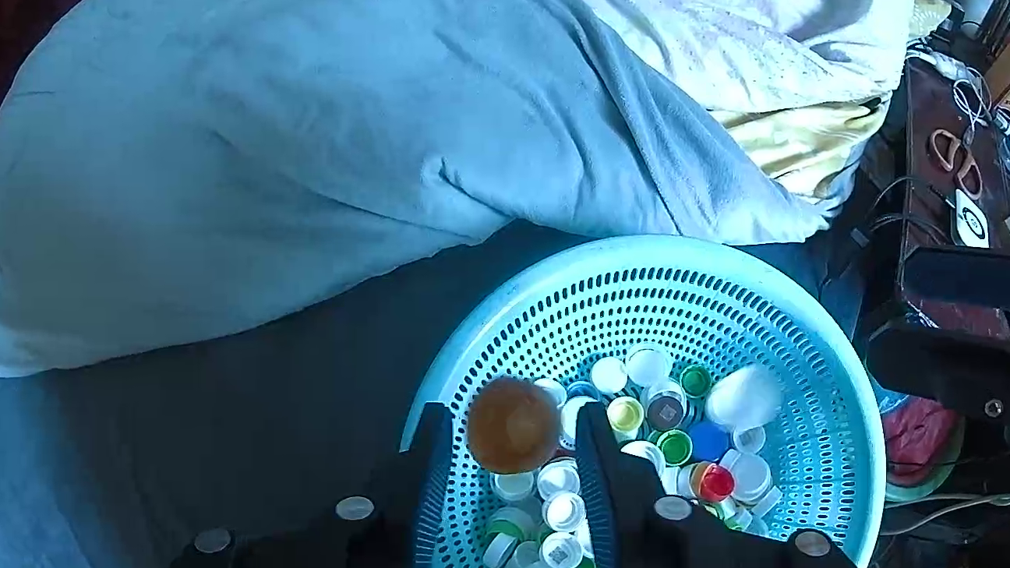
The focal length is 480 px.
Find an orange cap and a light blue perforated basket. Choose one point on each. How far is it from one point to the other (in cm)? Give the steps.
Orange cap: at (513, 426), depth ≈ 11.3 cm
Light blue perforated basket: at (803, 317), depth ≈ 31.0 cm
Gap across the image ≈ 22.2 cm
Depth gap = 31.0 − 11.3 = 19.7 cm
Straight-line distance = √(gap across the image² + depth gap²) = √(22.2² + 19.7²) = 29.7 cm
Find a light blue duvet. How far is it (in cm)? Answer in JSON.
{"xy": [289, 122], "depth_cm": 41.3}
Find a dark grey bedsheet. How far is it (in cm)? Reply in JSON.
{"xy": [195, 395], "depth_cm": 41.2}
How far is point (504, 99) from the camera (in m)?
0.41
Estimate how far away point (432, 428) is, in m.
0.11
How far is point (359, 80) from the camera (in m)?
0.41
